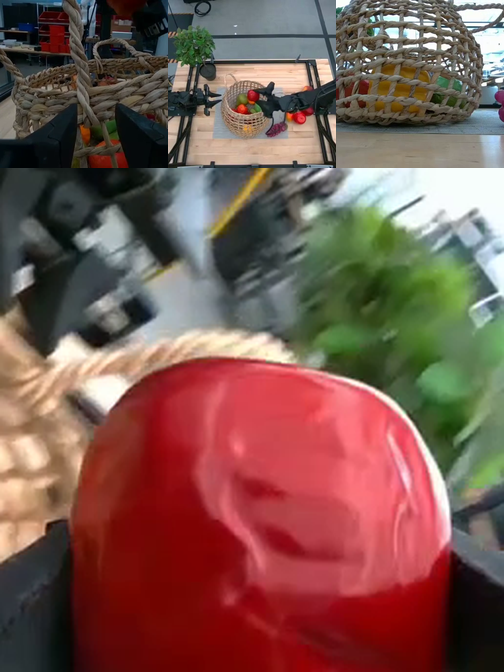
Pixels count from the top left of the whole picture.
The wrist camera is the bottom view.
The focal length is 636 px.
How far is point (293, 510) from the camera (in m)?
0.084
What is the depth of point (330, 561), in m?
0.083
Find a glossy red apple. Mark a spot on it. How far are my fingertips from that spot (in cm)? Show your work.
Where the fingertips would meet: at (263, 546), depth ≈ 10.9 cm
Glossy red apple: at (258, 546), depth ≈ 8.2 cm
Forward = object depth − fingertip depth = 8.2 − 10.9 = -2.7 cm
Right of the fingertips ≈ -0.3 cm
Down from the fingertips ≈ -0.5 cm
Straight-line distance = √(forward² + right² + down²) = √((-2.7)² + (-0.3)² + (-0.5)²) = 2.8 cm
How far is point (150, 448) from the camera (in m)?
0.087
